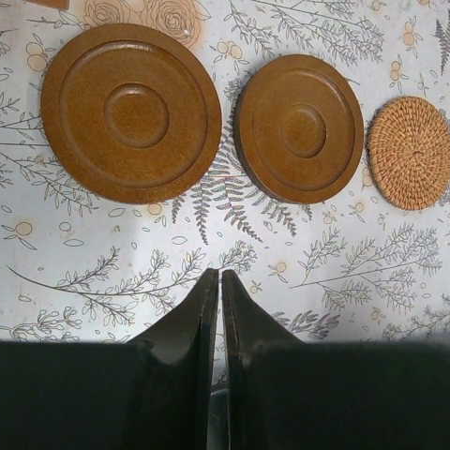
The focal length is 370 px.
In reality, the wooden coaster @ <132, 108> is 0.11m wide.
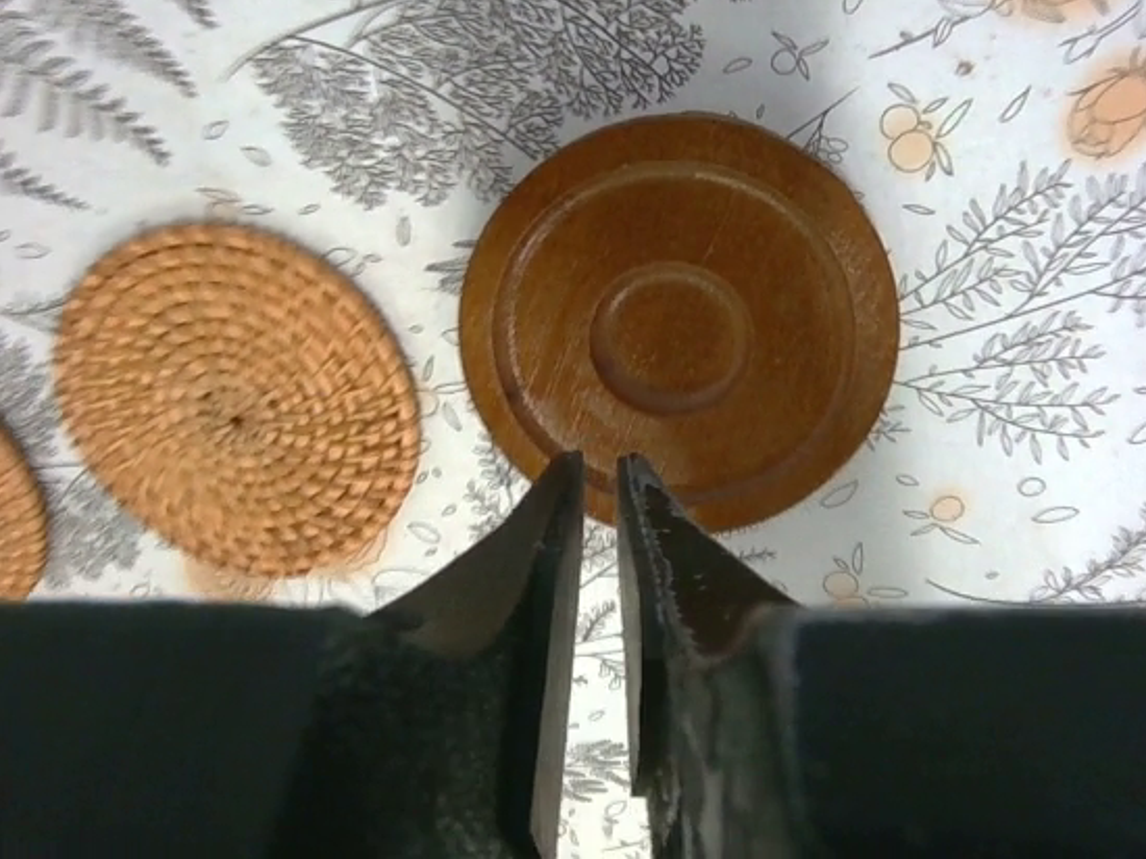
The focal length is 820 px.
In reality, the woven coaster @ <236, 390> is 0.10m wide.
